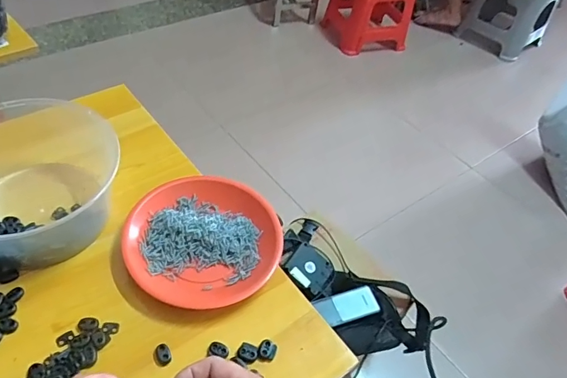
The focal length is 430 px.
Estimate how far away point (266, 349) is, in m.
0.466
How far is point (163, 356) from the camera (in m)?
0.457
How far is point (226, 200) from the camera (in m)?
0.529
